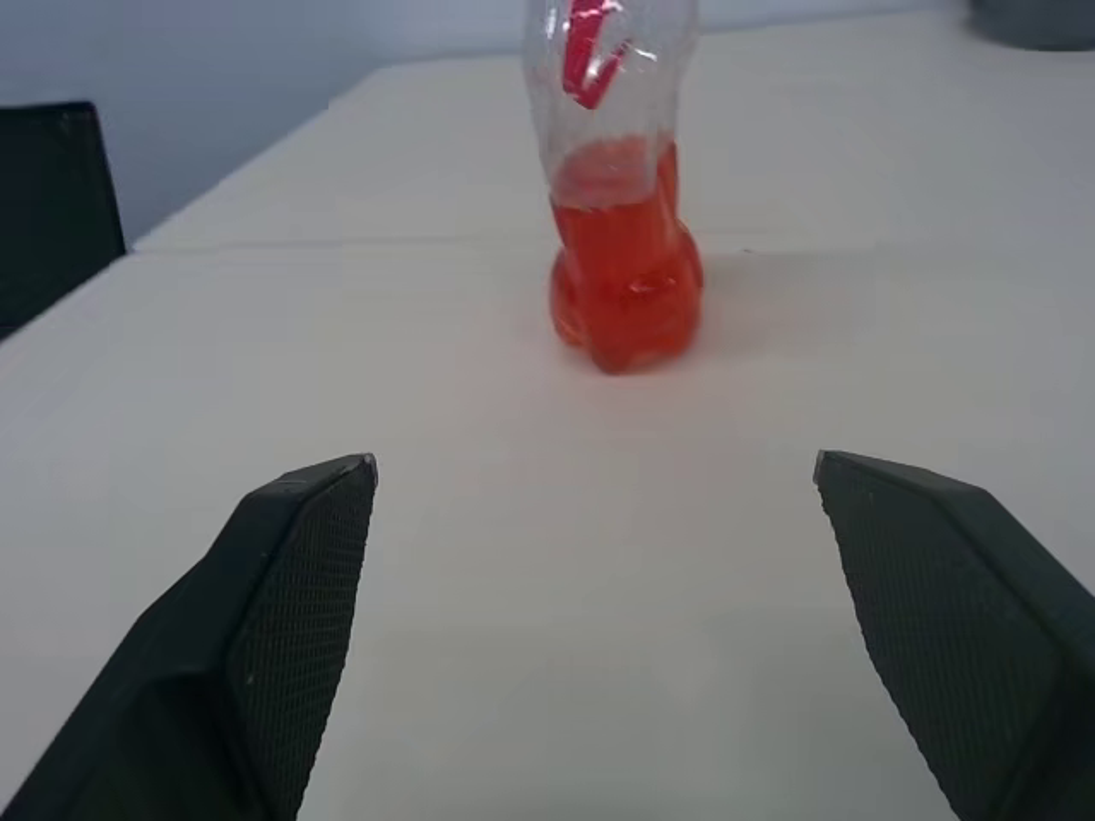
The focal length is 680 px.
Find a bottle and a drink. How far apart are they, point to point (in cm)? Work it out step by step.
Bottle: at (606, 60), depth: about 19.3 cm
Drink: at (628, 272), depth: about 22.8 cm
Offset in the image plane: about 5.5 cm
Depth offset = 22.8 - 19.3 = 3.5 cm
Straight-line distance = sqrt(offset in the image plane^2 + depth offset^2) = sqrt(5.5^2 + 3.5^2) = 6.5 cm
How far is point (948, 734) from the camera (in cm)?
7.0
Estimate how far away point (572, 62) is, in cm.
19.4
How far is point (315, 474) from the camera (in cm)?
8.9
